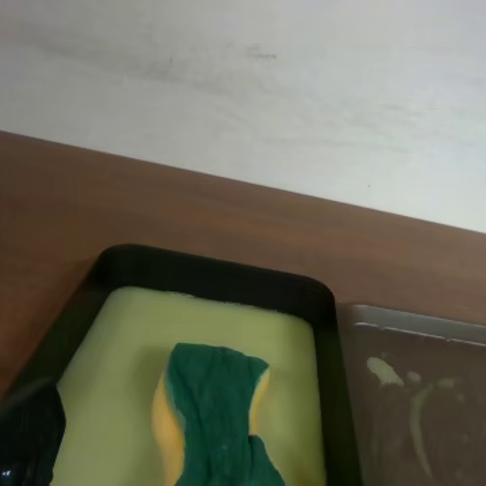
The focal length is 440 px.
Operator: Is the hand placed to the left of the sponge located at [213, 384]? Reply YES or NO.
Robot: NO.
Operator: If a person nudged the small tray located at [425, 436] into line with the gripper, toward which side of the image would they nudge it?
Robot: Left.
Operator: If the gripper has to get closer to the small tray located at [425, 436], which way should it move vertically in the image, down or up?
Robot: Down.
